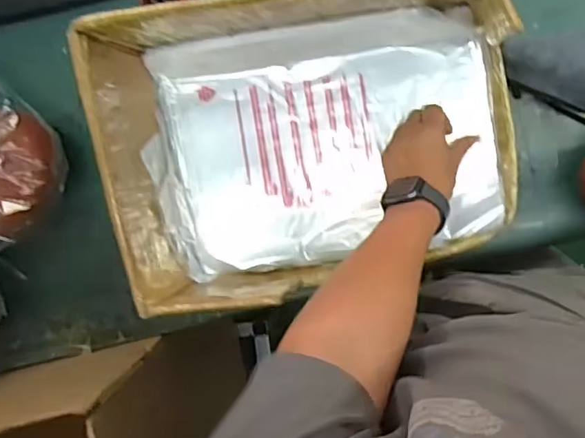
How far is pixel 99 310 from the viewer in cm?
83.7

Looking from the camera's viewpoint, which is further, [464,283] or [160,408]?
[160,408]

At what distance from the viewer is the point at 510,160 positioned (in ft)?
2.08

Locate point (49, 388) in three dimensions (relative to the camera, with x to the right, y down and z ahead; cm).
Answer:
(-30.2, 21.6, 78.3)

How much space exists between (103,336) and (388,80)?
1.749ft

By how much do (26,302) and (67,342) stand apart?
77mm

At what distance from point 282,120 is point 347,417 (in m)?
0.45

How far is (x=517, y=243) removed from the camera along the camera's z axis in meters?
0.71

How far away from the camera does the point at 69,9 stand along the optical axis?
0.80 metres

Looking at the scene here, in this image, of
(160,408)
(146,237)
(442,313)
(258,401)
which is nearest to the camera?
(258,401)

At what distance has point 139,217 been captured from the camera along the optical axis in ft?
1.98

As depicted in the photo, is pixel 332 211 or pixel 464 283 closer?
pixel 464 283

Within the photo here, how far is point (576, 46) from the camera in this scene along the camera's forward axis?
2.071ft

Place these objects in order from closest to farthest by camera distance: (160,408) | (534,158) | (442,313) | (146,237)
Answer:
(442,313) → (146,237) → (534,158) → (160,408)

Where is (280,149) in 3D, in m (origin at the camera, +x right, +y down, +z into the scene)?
(-0.011, -0.089, 0.713)

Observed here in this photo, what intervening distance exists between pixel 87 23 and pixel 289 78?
0.773ft

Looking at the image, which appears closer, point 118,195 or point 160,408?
point 118,195

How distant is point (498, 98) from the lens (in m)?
0.62

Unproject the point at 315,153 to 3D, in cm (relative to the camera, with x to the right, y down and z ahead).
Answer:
(3.2, -8.5, 70.8)

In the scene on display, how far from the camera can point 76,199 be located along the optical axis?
31.58 inches

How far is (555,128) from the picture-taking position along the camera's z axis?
2.245 ft

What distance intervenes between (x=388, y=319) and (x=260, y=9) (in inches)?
12.99

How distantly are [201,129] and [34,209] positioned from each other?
212mm
